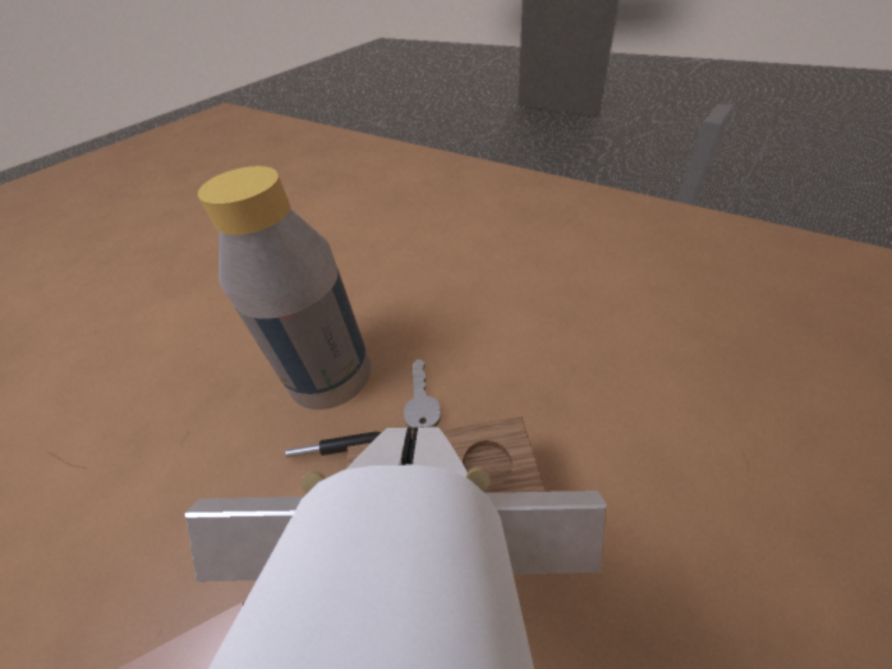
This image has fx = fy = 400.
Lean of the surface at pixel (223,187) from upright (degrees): 90
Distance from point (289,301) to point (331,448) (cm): 7.7
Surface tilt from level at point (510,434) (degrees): 0
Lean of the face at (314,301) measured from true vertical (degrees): 1
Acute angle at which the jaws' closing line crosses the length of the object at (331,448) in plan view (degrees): 7
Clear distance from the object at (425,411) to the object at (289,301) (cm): 2.5
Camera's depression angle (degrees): 46
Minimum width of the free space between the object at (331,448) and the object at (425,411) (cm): 1.1
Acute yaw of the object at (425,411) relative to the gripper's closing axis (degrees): 85
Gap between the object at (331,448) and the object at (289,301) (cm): 2.2
